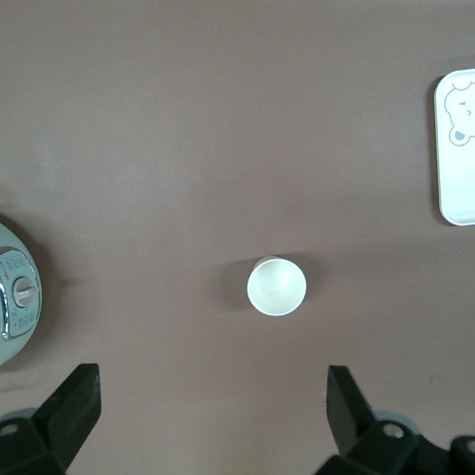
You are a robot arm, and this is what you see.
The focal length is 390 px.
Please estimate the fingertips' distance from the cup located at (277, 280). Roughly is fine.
~38cm
